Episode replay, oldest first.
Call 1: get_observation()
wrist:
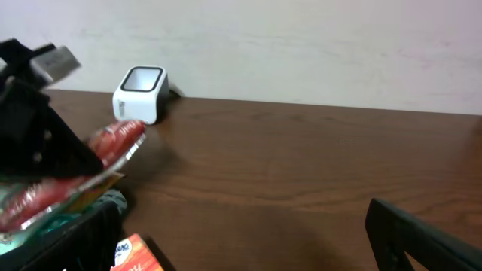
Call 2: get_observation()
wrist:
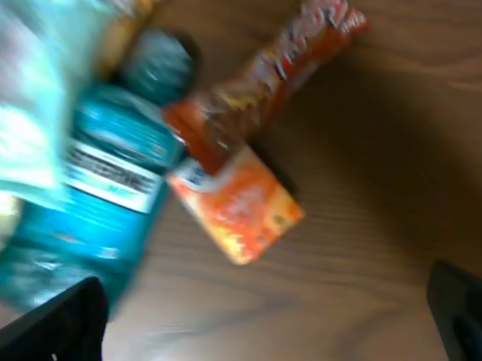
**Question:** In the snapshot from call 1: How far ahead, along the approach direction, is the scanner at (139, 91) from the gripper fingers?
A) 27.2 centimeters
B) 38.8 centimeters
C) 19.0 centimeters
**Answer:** B

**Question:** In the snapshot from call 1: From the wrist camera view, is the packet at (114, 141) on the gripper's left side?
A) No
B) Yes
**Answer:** B

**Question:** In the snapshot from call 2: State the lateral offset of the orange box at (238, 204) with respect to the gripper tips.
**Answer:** 1.2 centimeters left

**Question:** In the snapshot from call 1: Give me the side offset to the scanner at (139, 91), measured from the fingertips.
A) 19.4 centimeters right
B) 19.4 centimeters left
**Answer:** B

